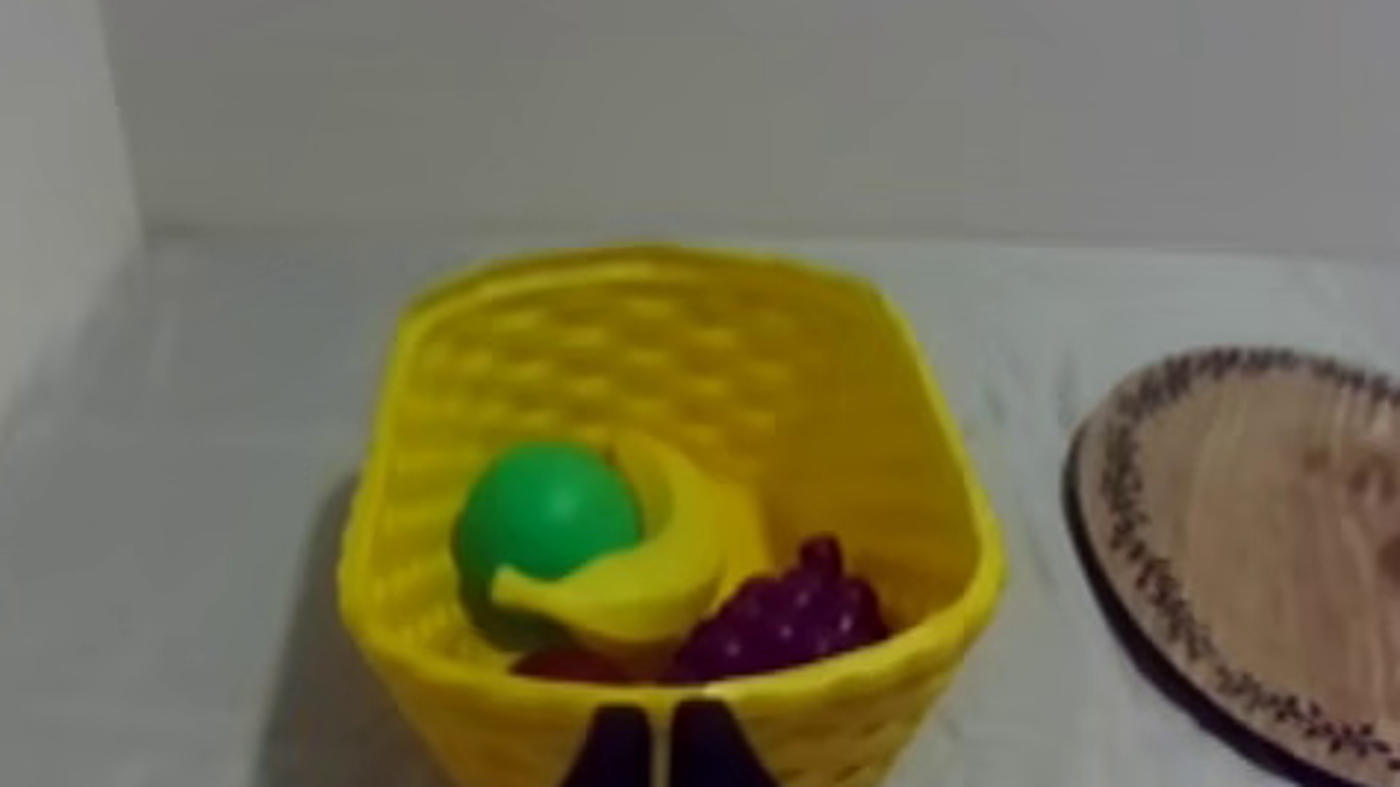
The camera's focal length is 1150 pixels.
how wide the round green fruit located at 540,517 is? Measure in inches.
2.5

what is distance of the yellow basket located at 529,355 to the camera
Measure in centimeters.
46.1

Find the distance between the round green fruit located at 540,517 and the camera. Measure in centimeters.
39.9

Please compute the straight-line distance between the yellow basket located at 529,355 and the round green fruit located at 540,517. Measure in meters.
0.087

